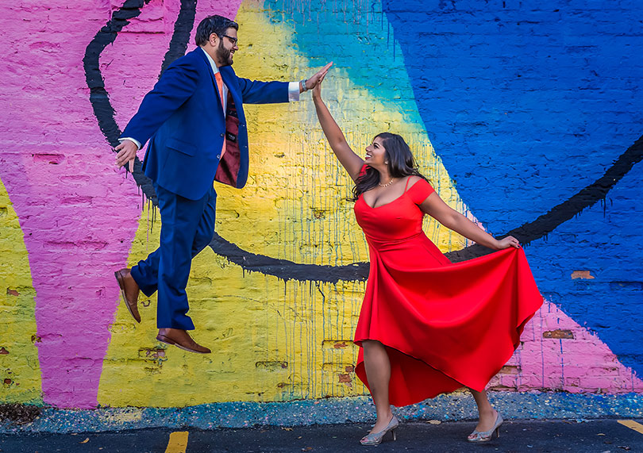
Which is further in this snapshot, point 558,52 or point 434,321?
point 558,52

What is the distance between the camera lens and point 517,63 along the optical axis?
4453 millimetres

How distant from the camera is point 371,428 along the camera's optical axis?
4.08m

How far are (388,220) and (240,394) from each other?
1.77m

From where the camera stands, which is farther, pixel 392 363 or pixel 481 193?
pixel 481 193

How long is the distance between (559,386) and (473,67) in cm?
240

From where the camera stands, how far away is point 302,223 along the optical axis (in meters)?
4.45

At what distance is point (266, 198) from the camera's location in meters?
4.45

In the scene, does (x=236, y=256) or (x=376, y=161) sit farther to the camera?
(x=236, y=256)

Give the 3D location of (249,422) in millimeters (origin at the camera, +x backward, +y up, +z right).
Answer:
(-4215, -1349, -494)

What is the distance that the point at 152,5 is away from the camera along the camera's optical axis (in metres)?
4.36

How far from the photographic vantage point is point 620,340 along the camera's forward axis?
175 inches

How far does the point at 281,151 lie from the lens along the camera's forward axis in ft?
14.6

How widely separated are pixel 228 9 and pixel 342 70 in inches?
36.6

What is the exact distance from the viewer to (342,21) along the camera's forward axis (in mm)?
4441

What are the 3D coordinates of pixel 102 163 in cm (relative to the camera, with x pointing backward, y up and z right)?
(-438, 45, -157)

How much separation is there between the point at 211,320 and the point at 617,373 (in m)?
2.97

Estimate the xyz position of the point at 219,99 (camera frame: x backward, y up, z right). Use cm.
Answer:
(-357, 74, -59)

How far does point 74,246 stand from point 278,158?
1590 millimetres

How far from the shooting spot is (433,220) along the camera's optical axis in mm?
4500

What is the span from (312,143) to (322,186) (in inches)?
12.7
